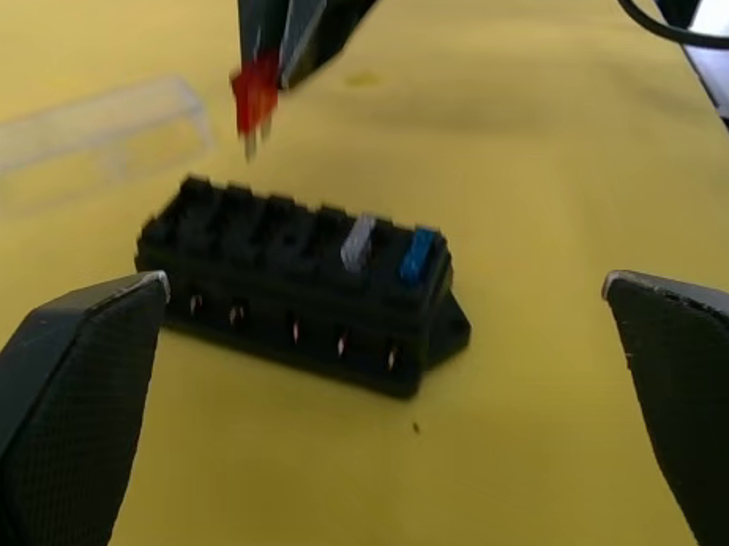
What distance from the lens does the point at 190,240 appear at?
175mm

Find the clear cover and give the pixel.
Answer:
(87,145)

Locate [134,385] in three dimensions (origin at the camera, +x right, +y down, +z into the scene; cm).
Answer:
(-3.2, 1.6, 8.6)

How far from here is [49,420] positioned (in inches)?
2.42

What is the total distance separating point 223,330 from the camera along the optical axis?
0.593 feet

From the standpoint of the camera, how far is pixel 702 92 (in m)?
0.300

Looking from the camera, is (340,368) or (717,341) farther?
(340,368)

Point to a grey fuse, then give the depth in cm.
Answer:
(357, 239), 17.4 cm

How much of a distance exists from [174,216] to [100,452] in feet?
0.392

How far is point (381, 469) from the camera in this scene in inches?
6.21

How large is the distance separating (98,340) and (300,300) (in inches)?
3.82

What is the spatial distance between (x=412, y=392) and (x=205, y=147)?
0.139m

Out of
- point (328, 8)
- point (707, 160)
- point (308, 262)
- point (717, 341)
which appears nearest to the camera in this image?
point (717, 341)

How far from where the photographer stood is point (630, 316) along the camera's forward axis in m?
0.098

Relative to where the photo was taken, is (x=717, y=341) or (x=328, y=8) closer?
(x=717, y=341)

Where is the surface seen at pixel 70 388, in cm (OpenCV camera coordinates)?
(-3.2, 1.2, 6.5)

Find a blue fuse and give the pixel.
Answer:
[414, 254]

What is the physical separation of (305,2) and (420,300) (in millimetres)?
80

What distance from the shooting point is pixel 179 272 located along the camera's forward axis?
177 mm

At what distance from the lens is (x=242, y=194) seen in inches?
7.34
